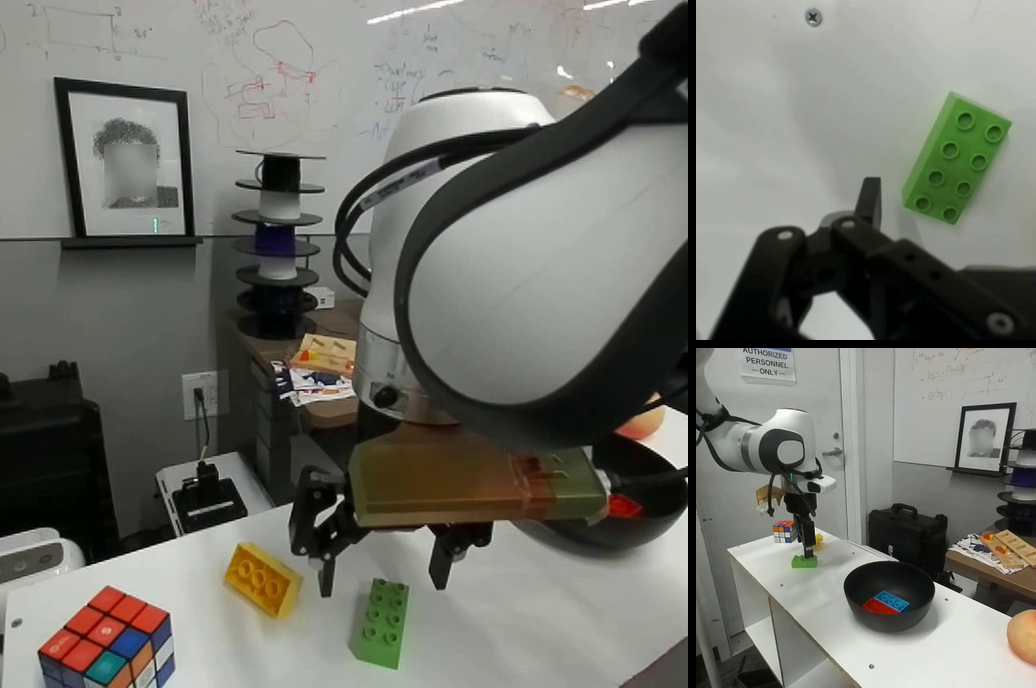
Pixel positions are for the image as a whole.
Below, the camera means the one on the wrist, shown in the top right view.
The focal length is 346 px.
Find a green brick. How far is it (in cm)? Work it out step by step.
Position in the image: (955, 161)
Endpoints: (927, 216), (981, 107)
Span in pixels = √((981 − 927)² + (216 − 107)²) = 122 px
Actual span ≈ 6.5 cm
Depth = focal length × actual span / span in pixels = 346 × 6.5 / 122 = 18.4 cm
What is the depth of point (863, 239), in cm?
10.6
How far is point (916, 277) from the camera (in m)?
0.083
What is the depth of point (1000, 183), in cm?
20.7
